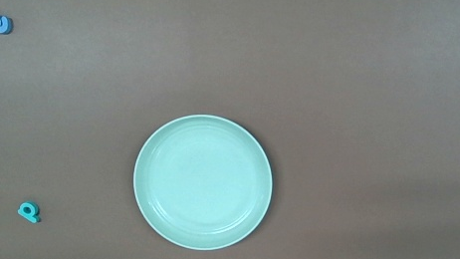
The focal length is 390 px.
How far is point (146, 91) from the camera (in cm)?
55.3
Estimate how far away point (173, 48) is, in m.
0.540
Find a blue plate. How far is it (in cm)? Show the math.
Location: (202, 175)
Edge pixels: (154, 133), (251, 230)
Size in the image = sqrt((251 - 154)**2 + (230 - 133)**2) = 137 px
True size ~ 19.9 cm
Depth = focal length * true size / size in the image = 390 * 19.9 / 137 = 56.6 cm
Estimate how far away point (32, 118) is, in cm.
56.4
